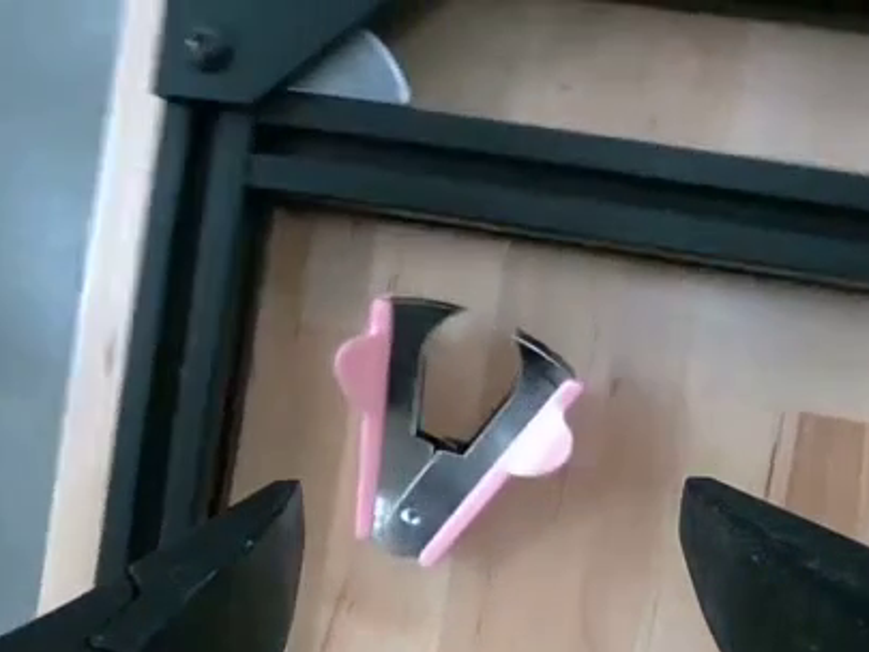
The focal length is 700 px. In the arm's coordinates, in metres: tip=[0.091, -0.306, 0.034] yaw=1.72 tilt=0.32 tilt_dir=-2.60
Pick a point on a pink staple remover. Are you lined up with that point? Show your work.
Pink staple remover: pixel (413, 490)
Going straight down, the gripper lands at: (509, 470)
Error right in the picture ~ -0.020 m
Error up in the picture ~ -0.005 m
Picture right, in the arm's axes = (cos(yaw), sin(yaw)) = (cos(1.72), sin(1.72)) = (-0.149, 0.989)
Picture up, in the arm's axes = (-sin(yaw), cos(yaw)) = (-0.989, -0.149)
Move = error right * picture right + error up * picture up = -0.020 * (-0.149, 0.989) + (-0.005) * (-0.989, -0.149) = (0.008, -0.019) m
Target = tip + move = (0.091, -0.306) + (0.008, -0.019) = (0.099, -0.325) m
Distance to move = sqrt(0.008**2 + (-0.019)**2) = 0.021 m
Lined up (within 0.02 m)? 0.021 >= 0.02, so no
